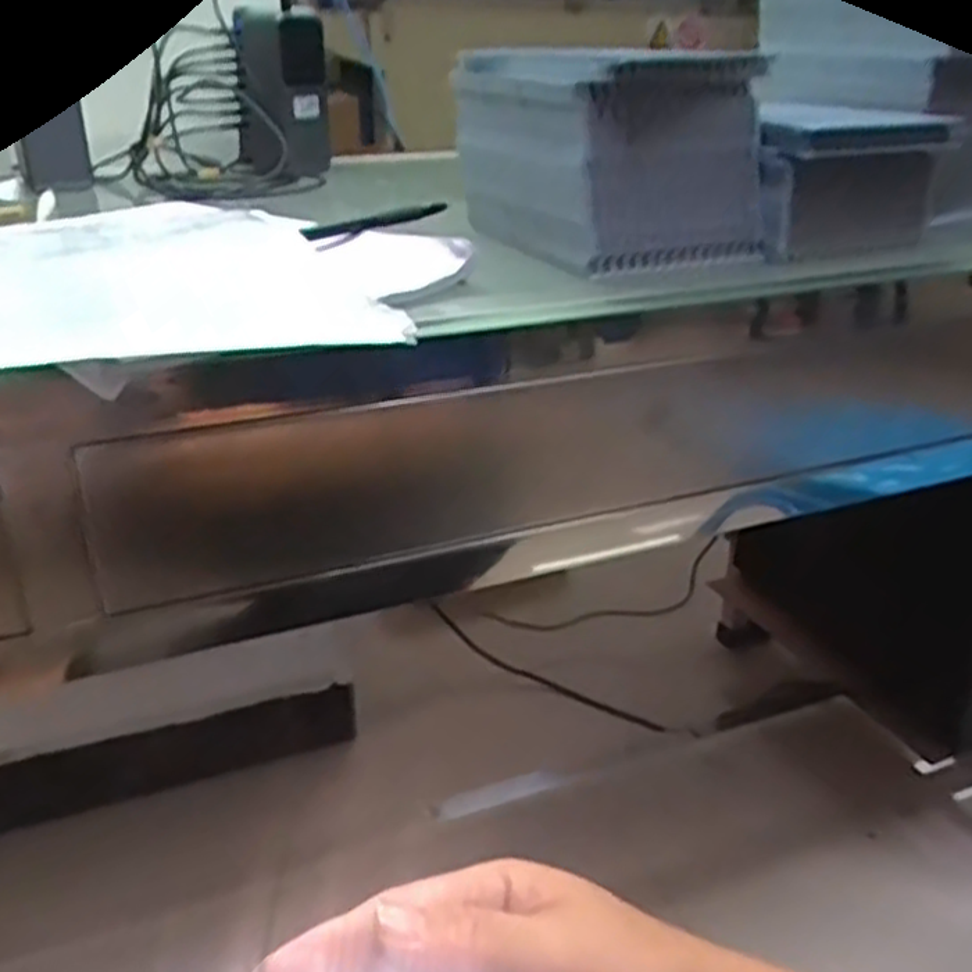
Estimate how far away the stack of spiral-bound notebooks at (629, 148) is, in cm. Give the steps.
Endpoints: (458, 160), (759, 160)
Physical size ~ 18.2 cm
Apparent size = 759 - 458 = 301 px
Focal length ~ 960 px
Distance = focal length * physical size / apparent size = 960 * 18.2 / 301 = 58.0 cm
